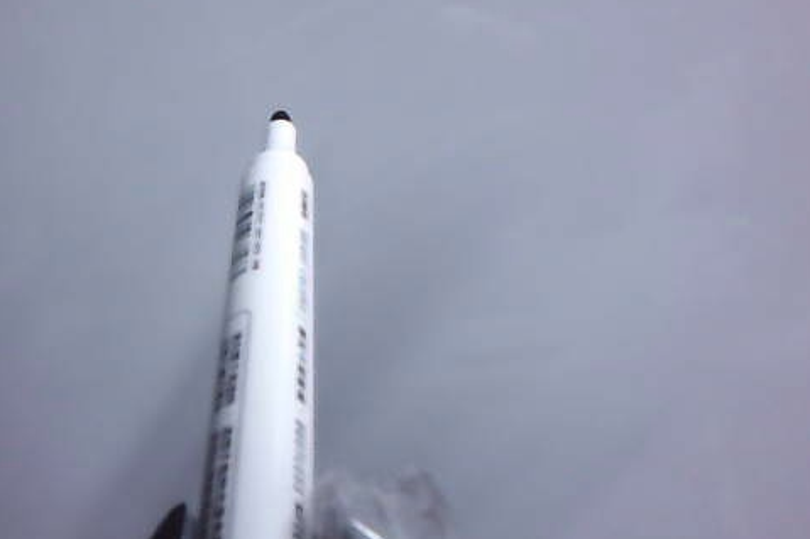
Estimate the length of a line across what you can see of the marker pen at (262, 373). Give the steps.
Physical size ≈ 1.3 cm
Opposite edges: (218, 368), (314, 381)
Size in pixels = √((314 − 218)² + (381 − 368)²) = 97 px
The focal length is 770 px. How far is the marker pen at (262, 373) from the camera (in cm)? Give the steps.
Distance from the camera = focal length × physical size ÷ size in pixels = 770 × 1.3 ÷ 97 = 10.3 cm
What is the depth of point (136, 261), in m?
0.300
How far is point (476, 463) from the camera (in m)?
0.287
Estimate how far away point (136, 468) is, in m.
0.345
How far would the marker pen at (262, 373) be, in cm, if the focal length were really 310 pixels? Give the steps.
Distance from the camera = focal length × physical size ÷ size in pixels = 310 × 1.3 ÷ 97 = 4.2 cm
